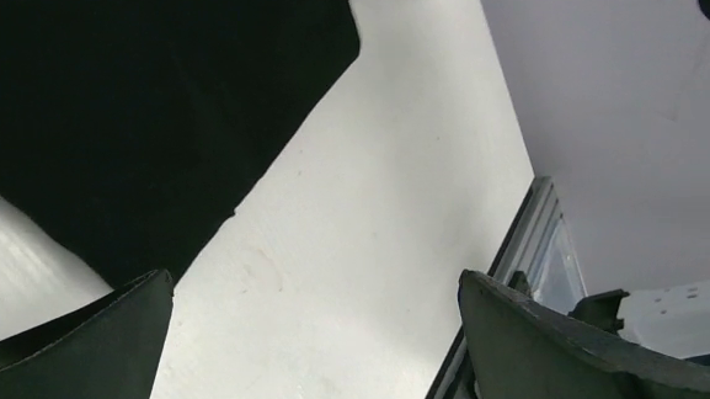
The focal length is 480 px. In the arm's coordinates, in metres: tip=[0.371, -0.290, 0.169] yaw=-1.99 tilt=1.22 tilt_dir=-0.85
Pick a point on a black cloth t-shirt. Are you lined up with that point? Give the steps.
Black cloth t-shirt: pixel (121, 73)
Where the gripper would land if it went straight down: (107, 285)
Error right in the picture ~ -0.004 m
Error up in the picture ~ 0.110 m
Picture right, in the arm's axes = (cos(yaw), sin(yaw)) = (cos(-1.99), sin(-1.99)) = (-0.407, -0.913)
Picture up, in the arm's axes = (-sin(yaw), cos(yaw)) = (0.913, -0.407)
Move = error right * picture right + error up * picture up = -0.004 * (-0.407, -0.913) + 0.110 * (0.913, -0.407) = (0.102, -0.041) m
New position = tip + move = (0.371, -0.290) + (0.102, -0.041) = (0.473, -0.331) m
Length of the move = sqrt(0.102**2 + (-0.041)**2) = 0.110 m
Lined up (within 0.02 m)? 0.110 >= 0.02, so no
